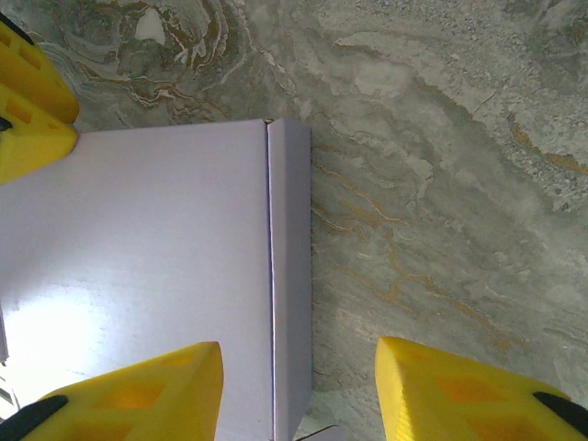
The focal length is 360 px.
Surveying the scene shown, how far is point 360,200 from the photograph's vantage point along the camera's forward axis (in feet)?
0.560

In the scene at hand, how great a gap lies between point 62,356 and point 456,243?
220mm

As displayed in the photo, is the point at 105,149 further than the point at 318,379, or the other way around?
the point at 318,379

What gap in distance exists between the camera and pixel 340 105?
168 millimetres

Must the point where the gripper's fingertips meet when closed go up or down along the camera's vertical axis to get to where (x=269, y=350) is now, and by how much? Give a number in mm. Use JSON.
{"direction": "down", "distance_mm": 20}

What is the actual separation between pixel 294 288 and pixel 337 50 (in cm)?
11.1

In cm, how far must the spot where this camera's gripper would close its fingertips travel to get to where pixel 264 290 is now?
5.9

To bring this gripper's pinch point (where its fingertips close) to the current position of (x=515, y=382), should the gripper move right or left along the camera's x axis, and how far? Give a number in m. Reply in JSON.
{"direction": "right", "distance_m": 0.040}

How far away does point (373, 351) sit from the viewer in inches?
7.04

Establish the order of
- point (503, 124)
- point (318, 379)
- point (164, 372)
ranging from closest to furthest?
point (164, 372)
point (503, 124)
point (318, 379)

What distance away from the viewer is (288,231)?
5.90 inches

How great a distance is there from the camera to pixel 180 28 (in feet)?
0.631

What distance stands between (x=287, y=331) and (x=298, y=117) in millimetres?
101

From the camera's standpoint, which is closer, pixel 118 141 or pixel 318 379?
pixel 118 141

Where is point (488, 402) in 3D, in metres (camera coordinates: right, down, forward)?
(0.033, 0.031, 0.061)

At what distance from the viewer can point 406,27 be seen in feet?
0.501

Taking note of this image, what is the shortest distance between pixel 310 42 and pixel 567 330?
0.168 meters

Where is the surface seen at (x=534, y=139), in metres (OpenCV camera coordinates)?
(0.095, -0.033, 0.142)

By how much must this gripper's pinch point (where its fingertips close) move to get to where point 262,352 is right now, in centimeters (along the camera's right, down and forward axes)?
(-1.5, 2.2, 6.2)

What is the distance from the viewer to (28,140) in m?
0.146

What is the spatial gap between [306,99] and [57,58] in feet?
0.568

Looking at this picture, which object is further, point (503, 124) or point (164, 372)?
point (503, 124)

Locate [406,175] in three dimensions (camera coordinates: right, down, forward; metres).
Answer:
(0.050, -0.020, 0.161)

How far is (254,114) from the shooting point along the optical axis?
18.4cm

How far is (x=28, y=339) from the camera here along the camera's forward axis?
0.212 metres

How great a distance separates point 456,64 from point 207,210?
0.397 ft

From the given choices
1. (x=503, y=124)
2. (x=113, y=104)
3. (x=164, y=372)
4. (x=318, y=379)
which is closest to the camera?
(x=164, y=372)
